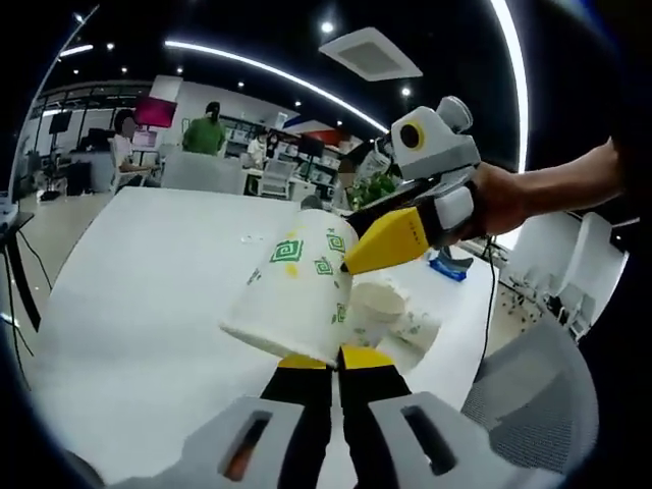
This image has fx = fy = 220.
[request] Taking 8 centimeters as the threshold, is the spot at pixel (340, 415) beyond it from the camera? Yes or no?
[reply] Yes.
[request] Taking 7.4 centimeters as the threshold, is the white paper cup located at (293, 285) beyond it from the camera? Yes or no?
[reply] Yes.
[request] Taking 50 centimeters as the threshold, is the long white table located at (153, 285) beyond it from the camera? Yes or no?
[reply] No.
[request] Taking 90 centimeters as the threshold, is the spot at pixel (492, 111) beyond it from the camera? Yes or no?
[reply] Yes.
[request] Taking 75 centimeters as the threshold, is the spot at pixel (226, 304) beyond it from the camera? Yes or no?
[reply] No.
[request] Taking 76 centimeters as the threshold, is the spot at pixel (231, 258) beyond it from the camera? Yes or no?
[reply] No.
